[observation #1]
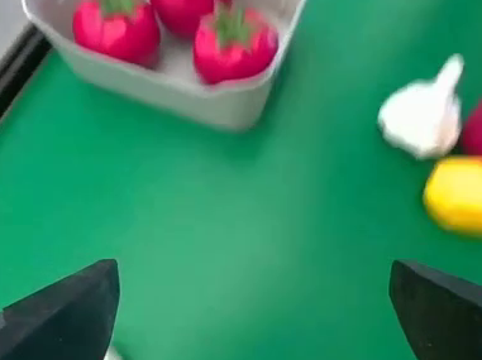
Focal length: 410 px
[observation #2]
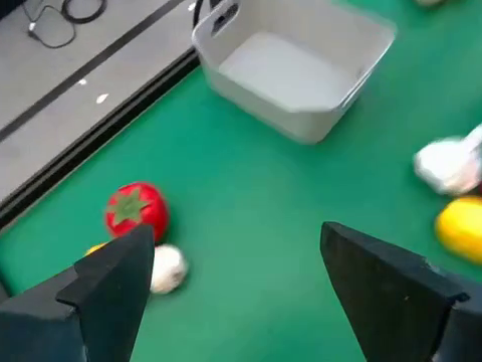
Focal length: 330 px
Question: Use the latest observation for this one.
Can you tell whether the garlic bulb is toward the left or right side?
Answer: left

